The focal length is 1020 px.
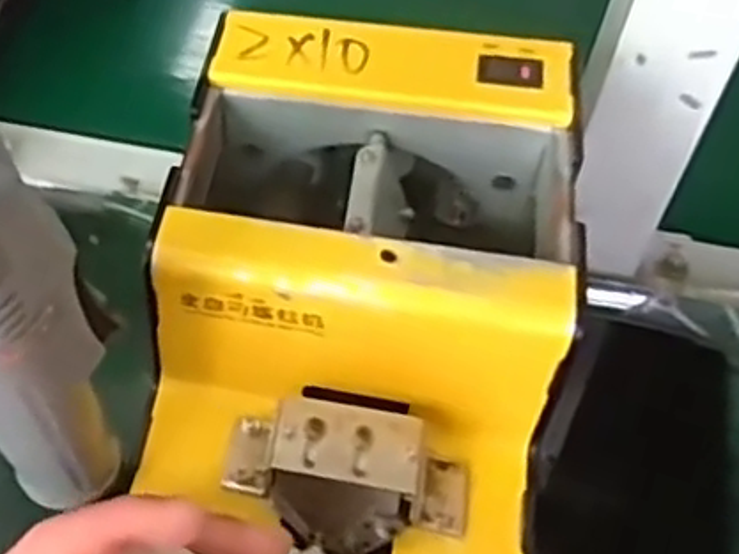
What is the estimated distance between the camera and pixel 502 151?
1.219 ft

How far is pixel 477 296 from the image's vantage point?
1.001 ft

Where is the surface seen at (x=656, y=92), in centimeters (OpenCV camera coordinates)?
(10.1, -6.9, 40.6)

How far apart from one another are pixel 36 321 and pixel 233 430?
0.123 m

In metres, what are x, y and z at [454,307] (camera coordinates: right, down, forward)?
(0.022, 0.008, 0.306)

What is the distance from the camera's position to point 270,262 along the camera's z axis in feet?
1.008

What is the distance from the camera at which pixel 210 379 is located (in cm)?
34.8

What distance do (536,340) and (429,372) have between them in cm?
3.6

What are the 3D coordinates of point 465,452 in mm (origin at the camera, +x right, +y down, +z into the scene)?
(27, 55, 342)

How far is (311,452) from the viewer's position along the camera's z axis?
31.4 cm

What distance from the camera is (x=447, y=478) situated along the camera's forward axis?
34.1cm

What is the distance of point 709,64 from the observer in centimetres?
39.5

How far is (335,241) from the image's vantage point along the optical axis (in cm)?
31.0

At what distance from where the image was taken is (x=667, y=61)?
39.6cm
